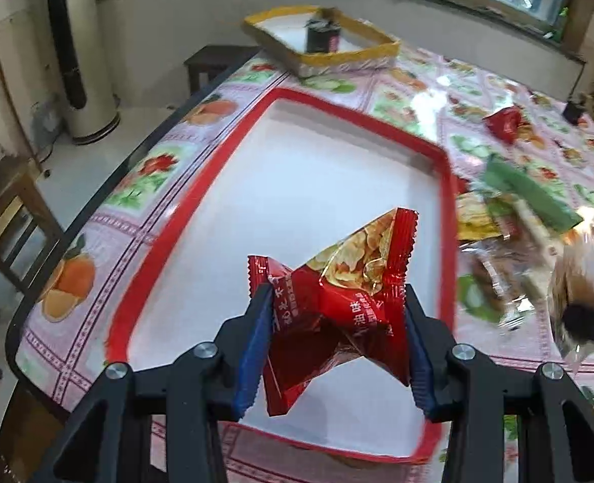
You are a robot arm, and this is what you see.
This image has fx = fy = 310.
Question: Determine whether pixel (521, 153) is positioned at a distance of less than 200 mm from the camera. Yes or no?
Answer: No.

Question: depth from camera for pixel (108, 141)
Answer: 1576 mm.

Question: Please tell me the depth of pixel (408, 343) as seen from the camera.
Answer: 92 mm.

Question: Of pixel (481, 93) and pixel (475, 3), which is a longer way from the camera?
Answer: Pixel (475, 3).

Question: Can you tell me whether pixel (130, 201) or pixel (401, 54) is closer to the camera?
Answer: Pixel (130, 201).

